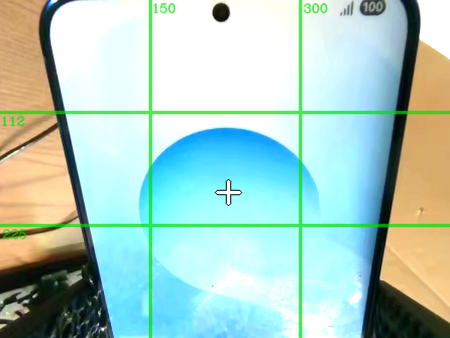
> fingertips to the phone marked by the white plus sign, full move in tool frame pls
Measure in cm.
0.1 cm left, then 3.5 cm up, then 0.0 cm back
